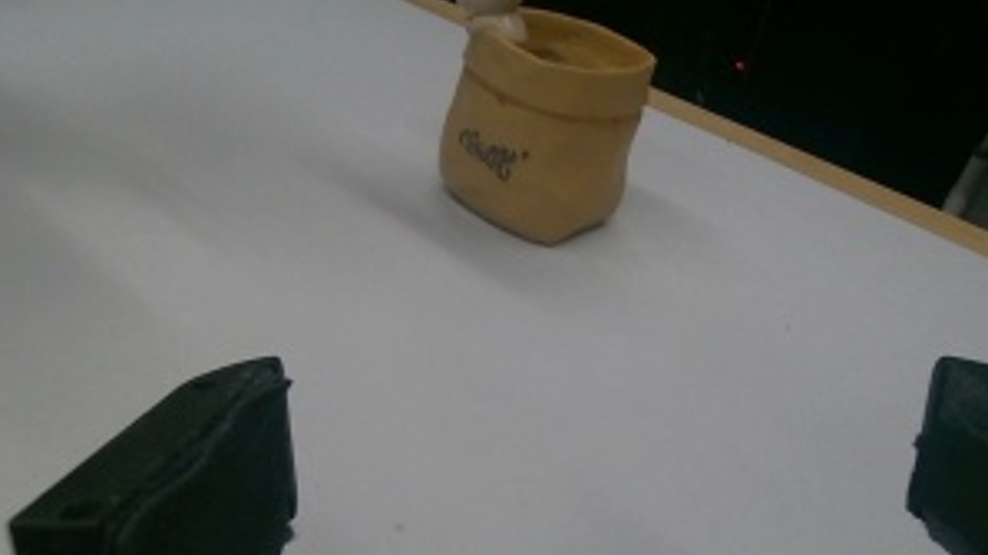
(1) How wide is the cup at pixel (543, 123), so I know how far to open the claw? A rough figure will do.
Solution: 8 cm
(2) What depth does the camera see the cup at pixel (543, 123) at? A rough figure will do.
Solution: 28 cm
